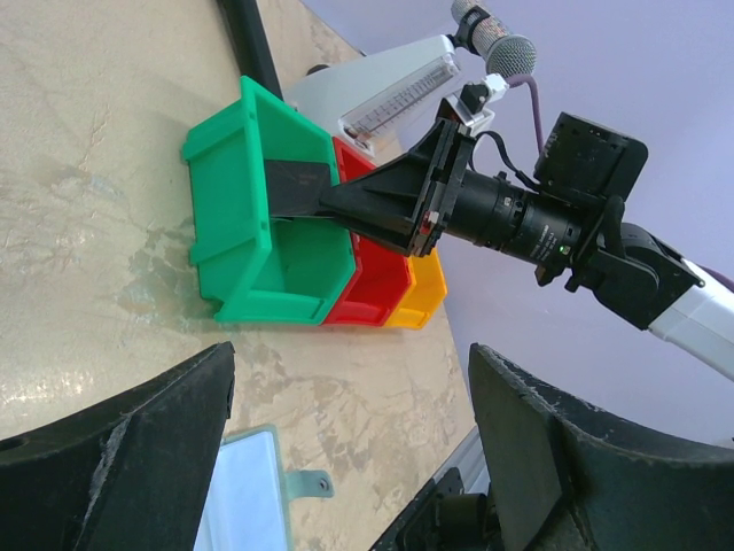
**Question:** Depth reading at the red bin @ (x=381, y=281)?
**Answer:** 51.7 cm

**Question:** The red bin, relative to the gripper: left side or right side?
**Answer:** Right

